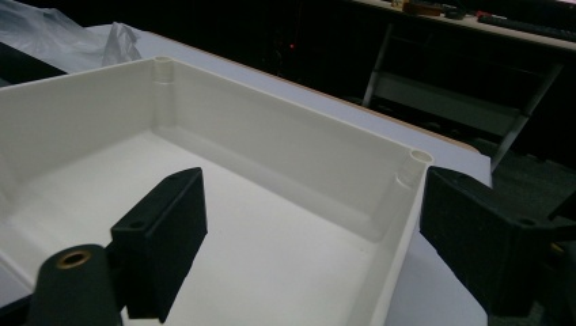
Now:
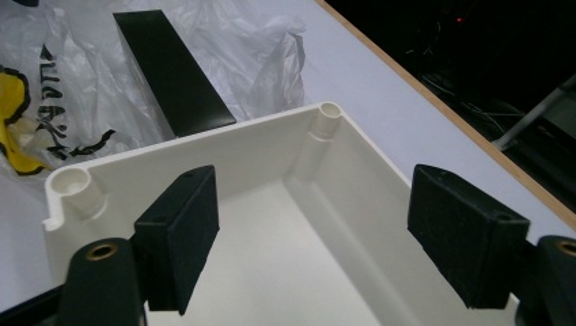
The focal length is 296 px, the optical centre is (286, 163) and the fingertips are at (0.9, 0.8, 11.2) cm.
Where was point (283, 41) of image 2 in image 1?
[113, 28]
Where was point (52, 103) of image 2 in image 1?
out of view
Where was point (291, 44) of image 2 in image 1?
[120, 27]
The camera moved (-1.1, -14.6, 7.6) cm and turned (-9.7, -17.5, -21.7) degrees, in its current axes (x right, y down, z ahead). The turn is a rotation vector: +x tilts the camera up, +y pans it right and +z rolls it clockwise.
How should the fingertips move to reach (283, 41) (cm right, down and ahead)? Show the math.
In image 1: (113, 28)
Lens distortion: small
Corrected for the turn = (113, 28) rotated by (9.7, 17.5, 21.7) degrees = (274, -60)
Parallax in y = -60 - 41 = -101 px
Pixels from centre = -60 - 163 = -223 px
Depth = (focal length * move down - pixels from centre * move ahead) / parallax = (296 * (-14.6) - (-223) * 7.6) / (-101) = (-4321.6 - (-1694.8)) / (-101) = -2626.8 / (-101) = 26.0 cm
Right of the camera = (x - centre x) * depth / focal length = (283 - 286) * 26.0 / 296 = -0.3 cm
Down from the camera = (y - centre y) * depth / focal length = (41 - 163) * 26.0 / 296 = -10.7 cm
From the fingertips = (right, down, depth) - fingertips = (-0.3, -10.7, 26.0) - (0.9, 0.8, 11.2) = (-1.2, -11.5, 14.8) cm
Between the fingers? no
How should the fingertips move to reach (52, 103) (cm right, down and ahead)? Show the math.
In image 1: out of view, so can't triangulate
Estimated depth: about 24.0 cm
Right of the camera: about -19.2 cm
Down from the camera: about -4.9 cm
From the fingertips = (right, down, depth) - fingertips = (-19.2, -4.9, 24.0) - (0.9, 0.8, 11.2) = (-20.1, -5.7, 12.8) cm
Between the fingers? no
